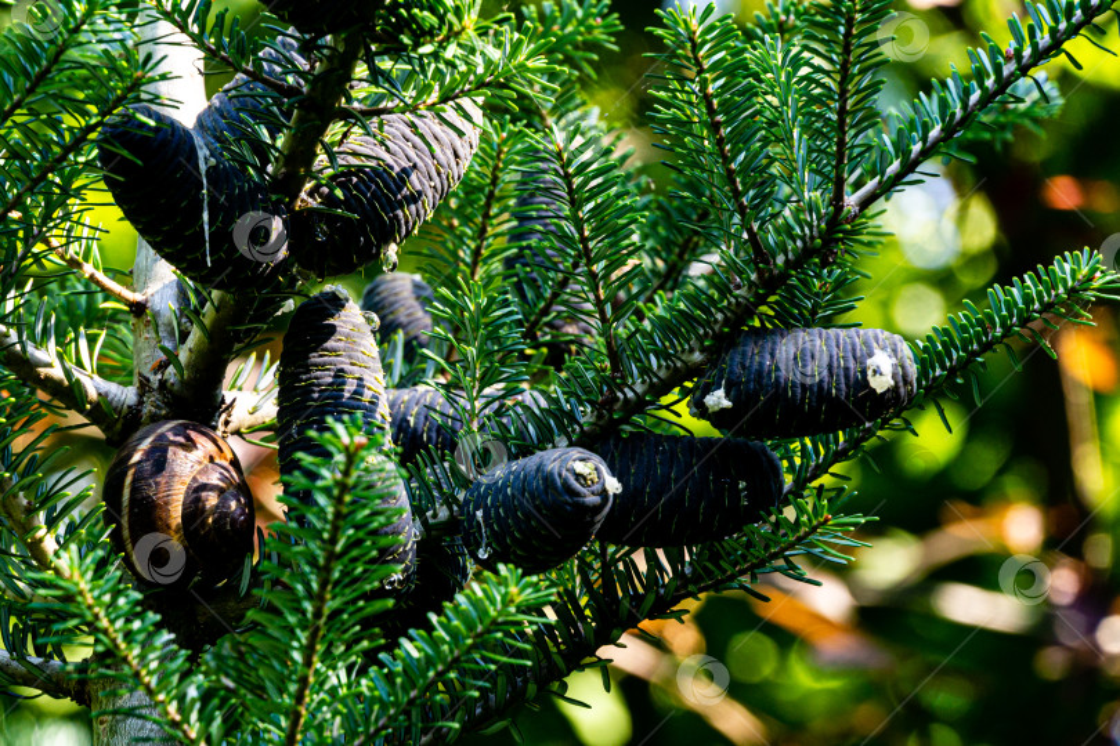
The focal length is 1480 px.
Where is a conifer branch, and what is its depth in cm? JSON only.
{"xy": [622, 619], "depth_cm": 31.6}
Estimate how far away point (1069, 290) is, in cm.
30.5
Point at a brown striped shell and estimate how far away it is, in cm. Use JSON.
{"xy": [179, 506], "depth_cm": 30.4}
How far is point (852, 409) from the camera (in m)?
0.292
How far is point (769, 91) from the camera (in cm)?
31.4
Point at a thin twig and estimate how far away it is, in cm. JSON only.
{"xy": [101, 279], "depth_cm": 35.1}
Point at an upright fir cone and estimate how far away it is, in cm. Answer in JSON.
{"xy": [335, 391], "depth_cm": 29.7}
